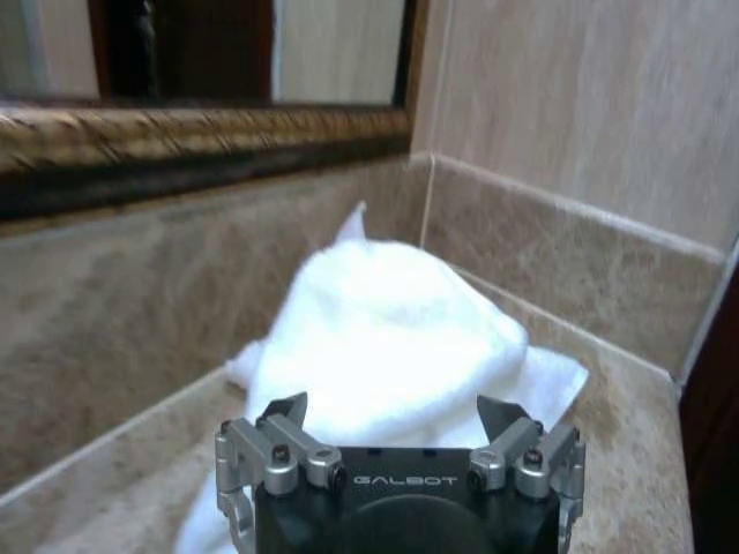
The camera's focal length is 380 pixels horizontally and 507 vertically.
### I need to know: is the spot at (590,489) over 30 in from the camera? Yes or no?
No

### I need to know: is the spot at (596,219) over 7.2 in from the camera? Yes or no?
Yes

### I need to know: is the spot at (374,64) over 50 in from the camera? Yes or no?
No

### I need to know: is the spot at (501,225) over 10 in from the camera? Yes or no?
Yes

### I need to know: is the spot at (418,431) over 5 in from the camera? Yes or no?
Yes

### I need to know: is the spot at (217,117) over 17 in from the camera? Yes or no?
No

